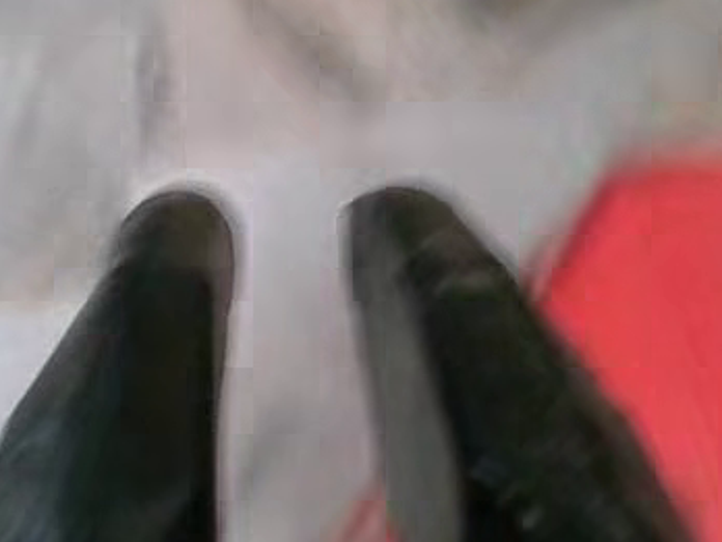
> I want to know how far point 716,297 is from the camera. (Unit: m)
about 0.365 meters
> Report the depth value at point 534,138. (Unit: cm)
about 88.4 centimeters
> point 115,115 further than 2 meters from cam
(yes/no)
no
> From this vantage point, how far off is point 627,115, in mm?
about 894 millimeters
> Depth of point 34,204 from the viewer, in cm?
about 86.3 centimeters
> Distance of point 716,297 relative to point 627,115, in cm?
about 57.2 centimeters
